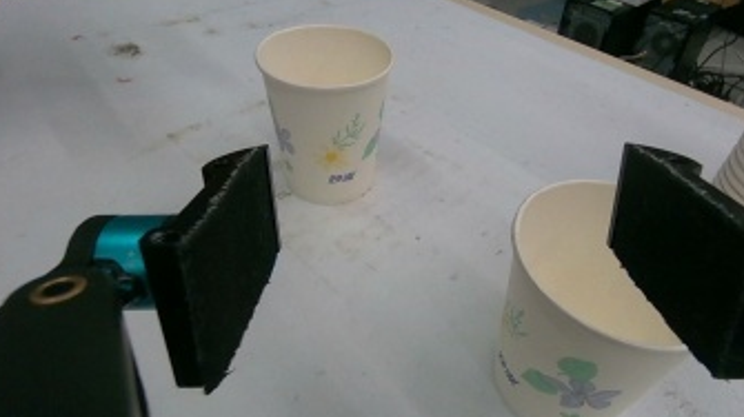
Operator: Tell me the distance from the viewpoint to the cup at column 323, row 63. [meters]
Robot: 0.276
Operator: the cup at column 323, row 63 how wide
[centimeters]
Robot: 5.5
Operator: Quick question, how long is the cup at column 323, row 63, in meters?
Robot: 0.099
